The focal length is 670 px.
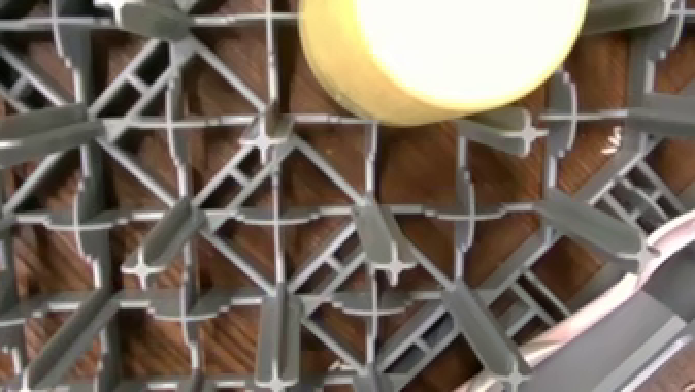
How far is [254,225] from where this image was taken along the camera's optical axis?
27.2 cm

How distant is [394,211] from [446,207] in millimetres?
21

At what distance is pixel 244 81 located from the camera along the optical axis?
26.2 centimetres

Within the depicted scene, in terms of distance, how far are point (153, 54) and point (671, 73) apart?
20.7cm

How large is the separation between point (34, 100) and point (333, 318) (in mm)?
148

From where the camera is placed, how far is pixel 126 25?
0.609 ft

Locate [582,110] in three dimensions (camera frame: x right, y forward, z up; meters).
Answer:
(0.096, 0.277, 0.035)

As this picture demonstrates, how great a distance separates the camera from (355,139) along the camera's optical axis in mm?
269

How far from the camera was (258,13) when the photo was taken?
10.14 inches

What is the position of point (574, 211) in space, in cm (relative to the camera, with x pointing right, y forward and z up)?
(8.2, 24.4, -0.6)

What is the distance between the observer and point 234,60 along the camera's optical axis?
26.1 centimetres

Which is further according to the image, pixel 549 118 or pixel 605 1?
pixel 549 118

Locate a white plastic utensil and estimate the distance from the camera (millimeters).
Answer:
[609, 300], 264 millimeters

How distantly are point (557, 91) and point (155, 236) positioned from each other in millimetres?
157

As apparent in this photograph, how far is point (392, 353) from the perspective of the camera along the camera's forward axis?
27.8 centimetres

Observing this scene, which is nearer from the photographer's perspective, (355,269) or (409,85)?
(409,85)

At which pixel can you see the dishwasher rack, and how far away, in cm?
(217, 271), 27.6 cm

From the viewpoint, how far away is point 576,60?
273mm
